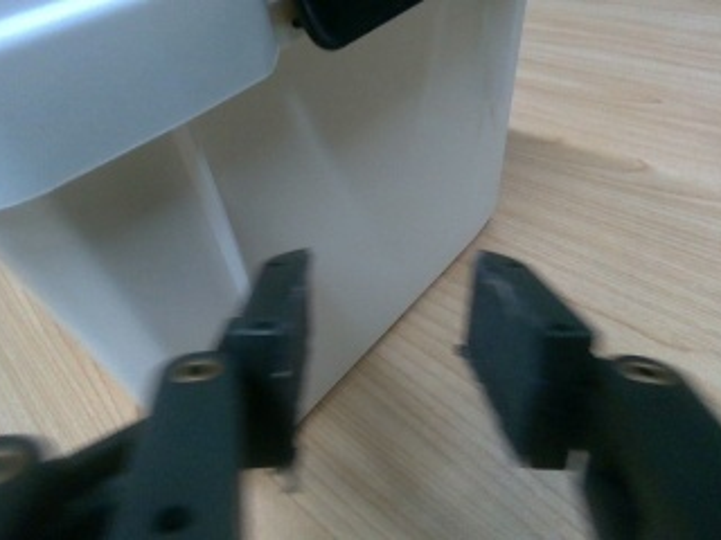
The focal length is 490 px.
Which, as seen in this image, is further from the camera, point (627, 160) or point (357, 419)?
point (627, 160)

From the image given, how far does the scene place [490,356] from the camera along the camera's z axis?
0.092 metres

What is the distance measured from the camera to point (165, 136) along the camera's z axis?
0.074 meters

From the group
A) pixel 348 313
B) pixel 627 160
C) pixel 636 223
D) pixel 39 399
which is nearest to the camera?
pixel 348 313

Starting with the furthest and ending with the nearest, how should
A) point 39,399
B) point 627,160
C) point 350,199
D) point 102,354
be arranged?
point 627,160
point 39,399
point 350,199
point 102,354

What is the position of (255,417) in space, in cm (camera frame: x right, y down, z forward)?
(-1.6, 2.3, 7.6)

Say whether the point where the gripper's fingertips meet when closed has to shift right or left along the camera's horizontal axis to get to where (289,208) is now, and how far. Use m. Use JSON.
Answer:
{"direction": "left", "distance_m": 0.020}

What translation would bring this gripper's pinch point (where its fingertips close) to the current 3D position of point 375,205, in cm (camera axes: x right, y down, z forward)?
(-0.1, -2.4, 2.1)

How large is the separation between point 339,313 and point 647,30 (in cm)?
32.7

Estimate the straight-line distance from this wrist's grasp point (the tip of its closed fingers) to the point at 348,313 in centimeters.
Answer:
3.7

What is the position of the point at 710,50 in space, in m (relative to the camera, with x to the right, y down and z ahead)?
(0.213, -0.134, 0.304)

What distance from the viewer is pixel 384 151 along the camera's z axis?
12.5 centimetres

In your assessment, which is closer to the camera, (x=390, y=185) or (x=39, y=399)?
(x=390, y=185)

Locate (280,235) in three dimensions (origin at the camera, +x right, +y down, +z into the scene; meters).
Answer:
(-0.016, -0.007, 0.096)

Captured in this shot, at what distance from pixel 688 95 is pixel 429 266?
20.3 centimetres

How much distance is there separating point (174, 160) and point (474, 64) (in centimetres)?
9.8

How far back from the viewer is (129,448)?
67 mm

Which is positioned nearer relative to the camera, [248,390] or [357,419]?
[248,390]

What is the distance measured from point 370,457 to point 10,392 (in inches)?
5.58

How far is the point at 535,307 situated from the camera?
0.079 m

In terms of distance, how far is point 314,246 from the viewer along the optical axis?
0.387 feet

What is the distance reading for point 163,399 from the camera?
0.209 ft

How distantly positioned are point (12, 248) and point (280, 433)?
0.161ft

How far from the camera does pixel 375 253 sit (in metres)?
0.145

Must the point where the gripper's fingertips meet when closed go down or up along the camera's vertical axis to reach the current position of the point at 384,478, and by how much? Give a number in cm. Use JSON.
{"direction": "down", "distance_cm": 5.6}

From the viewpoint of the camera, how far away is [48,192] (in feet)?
0.201

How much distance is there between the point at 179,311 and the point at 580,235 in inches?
6.77
